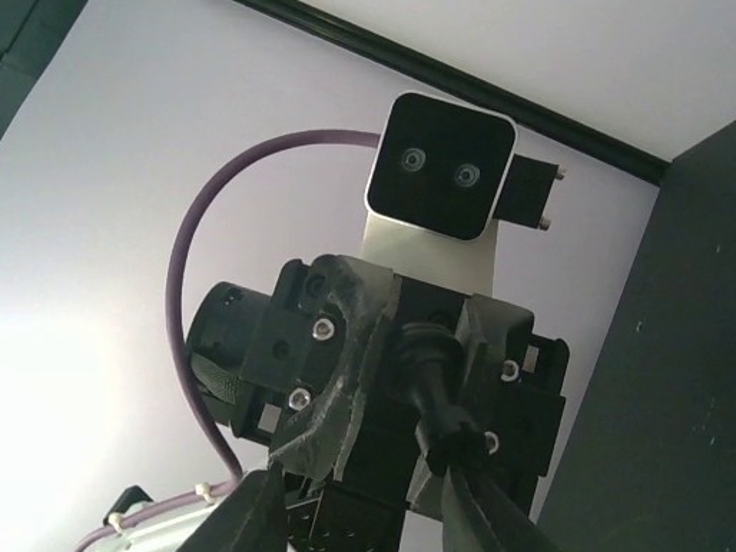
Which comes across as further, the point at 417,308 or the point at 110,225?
the point at 110,225

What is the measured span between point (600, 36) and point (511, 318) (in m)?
0.685

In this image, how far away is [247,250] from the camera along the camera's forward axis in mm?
848

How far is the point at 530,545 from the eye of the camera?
0.063 m

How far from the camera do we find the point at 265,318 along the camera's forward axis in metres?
0.192

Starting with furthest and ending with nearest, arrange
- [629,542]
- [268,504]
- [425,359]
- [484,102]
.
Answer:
[484,102], [629,542], [425,359], [268,504]

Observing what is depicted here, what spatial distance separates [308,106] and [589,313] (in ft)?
1.779

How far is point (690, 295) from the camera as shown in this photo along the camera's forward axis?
628mm

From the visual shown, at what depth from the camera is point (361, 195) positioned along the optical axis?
0.876 meters

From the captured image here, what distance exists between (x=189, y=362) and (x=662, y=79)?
0.723 meters

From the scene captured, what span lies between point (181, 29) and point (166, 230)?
13.24 inches

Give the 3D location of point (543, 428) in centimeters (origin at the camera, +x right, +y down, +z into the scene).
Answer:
(5.7, 5.0, 18.2)

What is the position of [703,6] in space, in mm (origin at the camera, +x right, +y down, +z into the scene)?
(354, -284, 611)

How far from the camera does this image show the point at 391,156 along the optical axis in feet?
0.609

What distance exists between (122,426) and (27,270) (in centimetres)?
27.8

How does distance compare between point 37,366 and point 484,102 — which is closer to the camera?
point 37,366

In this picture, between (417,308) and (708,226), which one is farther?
(708,226)

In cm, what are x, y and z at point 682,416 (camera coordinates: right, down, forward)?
(30.4, 13.7, 54.3)

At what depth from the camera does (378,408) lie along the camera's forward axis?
6.59 inches

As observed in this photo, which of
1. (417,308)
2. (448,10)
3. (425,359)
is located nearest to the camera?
(425,359)

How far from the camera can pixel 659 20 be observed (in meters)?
0.651

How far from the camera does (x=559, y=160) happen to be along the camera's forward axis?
904 millimetres

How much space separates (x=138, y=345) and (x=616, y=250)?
2.436 feet
